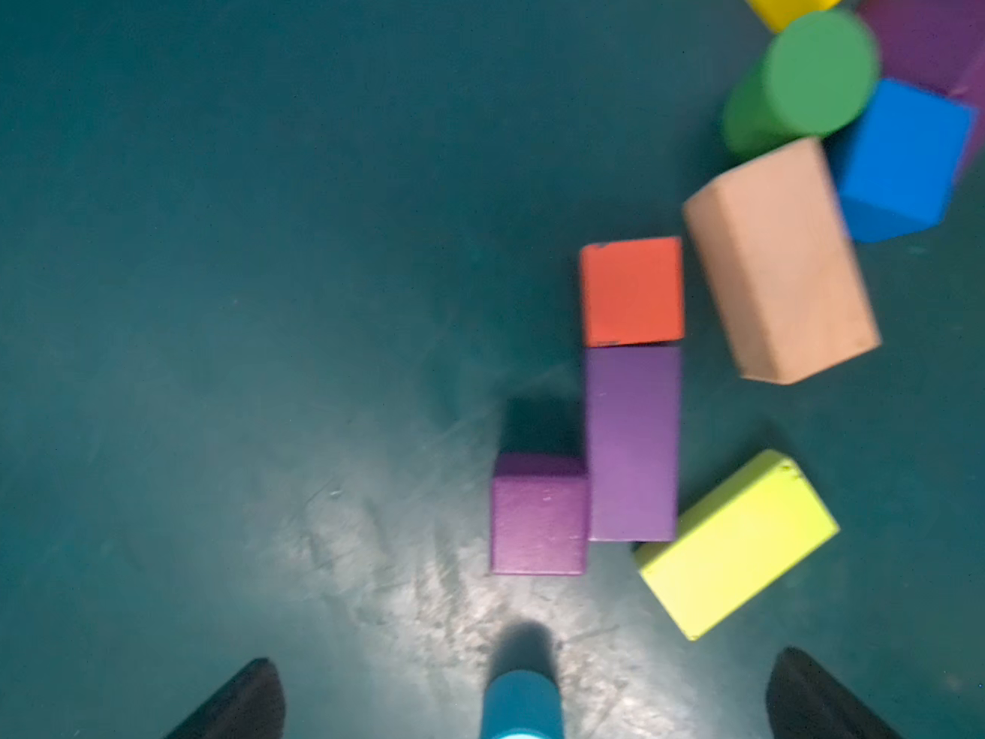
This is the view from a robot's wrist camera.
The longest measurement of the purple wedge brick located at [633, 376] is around 0.059 meters.
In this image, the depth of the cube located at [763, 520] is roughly 0.165 meters.
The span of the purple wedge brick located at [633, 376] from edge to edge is 0.030 meters.
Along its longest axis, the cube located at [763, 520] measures 0.061 meters.
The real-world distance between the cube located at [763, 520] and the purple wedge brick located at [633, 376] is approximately 0.062 meters.
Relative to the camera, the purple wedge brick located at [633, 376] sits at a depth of 0.161 meters.
